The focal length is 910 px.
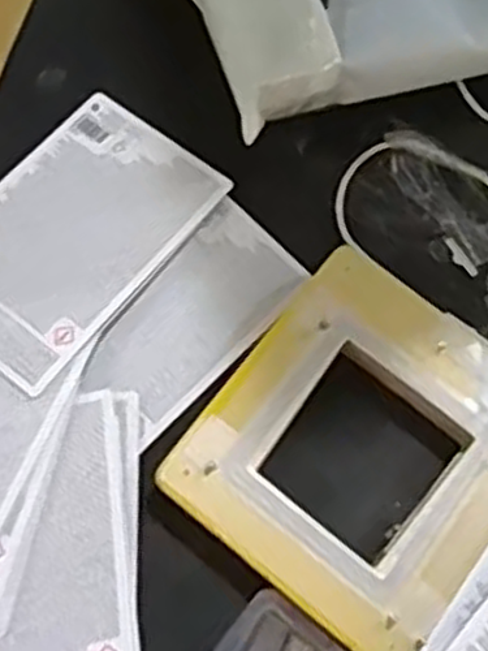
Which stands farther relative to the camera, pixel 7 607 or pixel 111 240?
pixel 111 240

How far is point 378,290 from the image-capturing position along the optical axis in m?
0.515

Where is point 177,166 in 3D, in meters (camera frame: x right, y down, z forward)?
(-0.042, -0.100, 0.566)

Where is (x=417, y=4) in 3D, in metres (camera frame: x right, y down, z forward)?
(0.099, -0.185, 0.500)

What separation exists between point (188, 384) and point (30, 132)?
191mm

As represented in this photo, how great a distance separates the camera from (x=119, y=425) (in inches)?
20.48

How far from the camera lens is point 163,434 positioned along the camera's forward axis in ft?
1.724

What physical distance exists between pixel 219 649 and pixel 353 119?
0.315 m

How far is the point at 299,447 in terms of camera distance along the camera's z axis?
0.534 m

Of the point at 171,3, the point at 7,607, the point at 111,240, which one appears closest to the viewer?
the point at 7,607

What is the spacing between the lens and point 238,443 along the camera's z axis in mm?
493

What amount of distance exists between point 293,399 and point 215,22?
223 mm

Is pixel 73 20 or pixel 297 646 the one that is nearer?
pixel 297 646

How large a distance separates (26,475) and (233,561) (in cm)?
11.7

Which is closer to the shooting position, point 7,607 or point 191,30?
point 7,607

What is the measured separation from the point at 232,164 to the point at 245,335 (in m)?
0.109

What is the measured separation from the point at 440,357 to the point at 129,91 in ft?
0.866

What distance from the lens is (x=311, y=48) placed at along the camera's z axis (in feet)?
1.634

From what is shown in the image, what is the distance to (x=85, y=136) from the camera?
0.573 meters

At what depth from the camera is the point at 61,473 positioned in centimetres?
50.4

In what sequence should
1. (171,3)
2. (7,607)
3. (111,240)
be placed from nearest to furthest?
(7,607) → (111,240) → (171,3)

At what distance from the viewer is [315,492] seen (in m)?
0.528

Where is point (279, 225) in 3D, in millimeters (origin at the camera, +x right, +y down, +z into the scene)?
(22, -62, 561)
